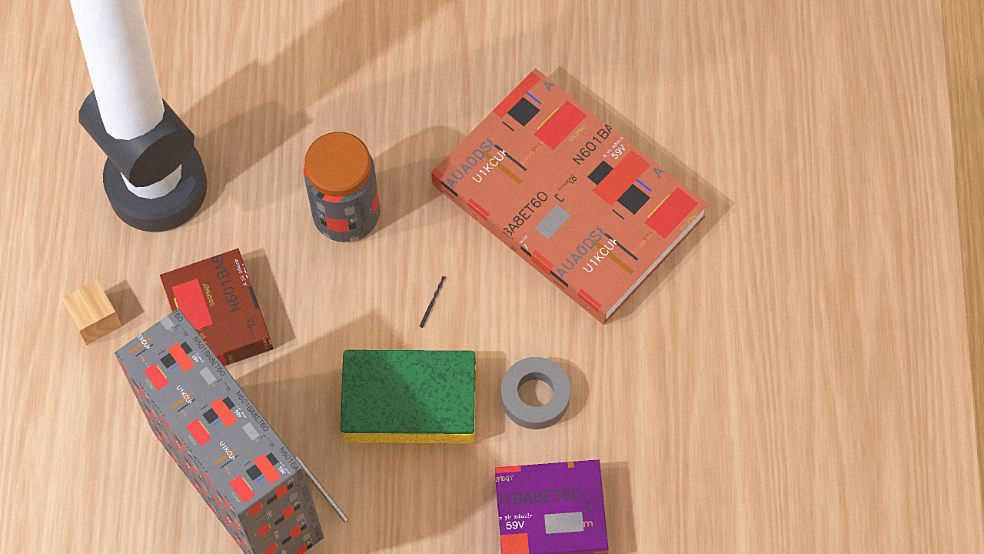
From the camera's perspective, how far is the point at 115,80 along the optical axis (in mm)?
1703

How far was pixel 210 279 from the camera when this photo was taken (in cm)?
187.6

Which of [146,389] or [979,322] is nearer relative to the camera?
[146,389]

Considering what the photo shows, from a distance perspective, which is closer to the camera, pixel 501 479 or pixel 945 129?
pixel 501 479

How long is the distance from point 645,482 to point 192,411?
1.358 ft

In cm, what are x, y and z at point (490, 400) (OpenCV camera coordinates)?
(-0.2, 10.8, 186.2)

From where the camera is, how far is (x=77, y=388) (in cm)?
187.0

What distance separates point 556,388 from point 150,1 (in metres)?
0.550

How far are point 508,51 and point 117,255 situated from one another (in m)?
0.409

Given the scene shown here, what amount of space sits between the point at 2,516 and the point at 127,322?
0.202m

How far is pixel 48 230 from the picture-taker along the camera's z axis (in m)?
1.928

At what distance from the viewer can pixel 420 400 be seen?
1828 millimetres

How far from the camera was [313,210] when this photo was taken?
188.6 centimetres

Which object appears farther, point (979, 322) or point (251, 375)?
point (979, 322)

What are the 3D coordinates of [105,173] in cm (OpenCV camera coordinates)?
(-34.7, -9.3, 191.2)

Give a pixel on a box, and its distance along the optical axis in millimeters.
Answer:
(221, 439), 1641 millimeters

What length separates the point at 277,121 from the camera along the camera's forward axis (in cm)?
196.9

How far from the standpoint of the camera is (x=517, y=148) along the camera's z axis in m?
1.926
